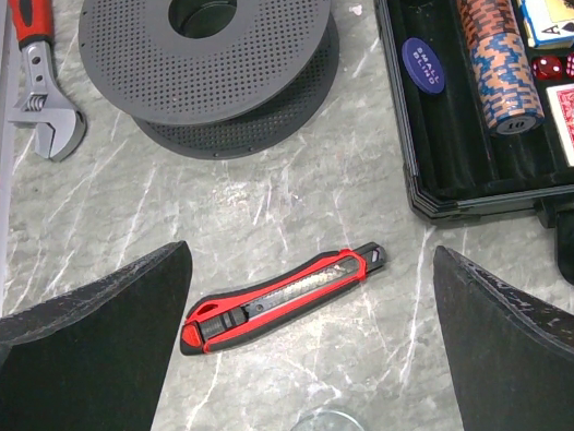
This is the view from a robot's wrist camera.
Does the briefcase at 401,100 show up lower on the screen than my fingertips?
no
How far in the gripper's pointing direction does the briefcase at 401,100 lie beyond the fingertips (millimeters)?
186 millimeters
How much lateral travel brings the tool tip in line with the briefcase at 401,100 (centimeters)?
5.5 centimeters to the right
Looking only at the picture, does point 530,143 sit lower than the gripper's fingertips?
no
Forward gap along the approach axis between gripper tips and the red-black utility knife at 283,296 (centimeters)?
8.0 centimeters
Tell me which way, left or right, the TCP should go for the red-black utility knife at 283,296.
left
